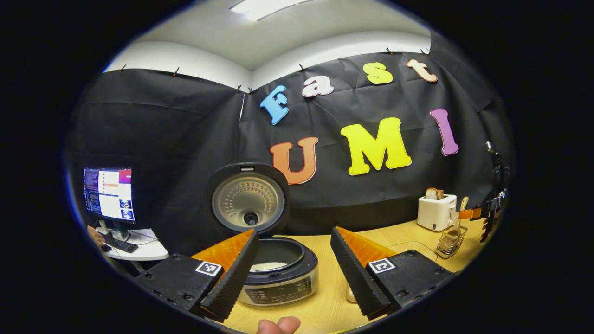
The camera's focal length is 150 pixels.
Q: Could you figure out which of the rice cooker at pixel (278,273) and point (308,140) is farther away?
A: point (308,140)
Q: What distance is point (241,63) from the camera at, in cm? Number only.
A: 154.4
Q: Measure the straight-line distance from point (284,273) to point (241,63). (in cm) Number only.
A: 252.5
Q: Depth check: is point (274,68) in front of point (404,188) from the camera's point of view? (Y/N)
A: N
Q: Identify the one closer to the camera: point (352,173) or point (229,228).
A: point (229,228)
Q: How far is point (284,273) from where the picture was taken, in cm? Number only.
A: 18.7
